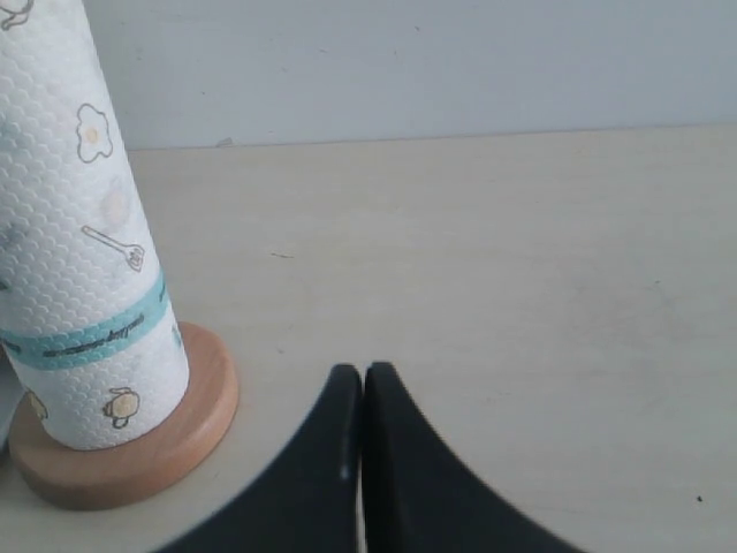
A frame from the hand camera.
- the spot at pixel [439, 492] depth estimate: 72 millimeters
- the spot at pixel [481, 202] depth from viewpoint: 534 millimeters
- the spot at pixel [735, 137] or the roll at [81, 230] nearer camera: the roll at [81, 230]
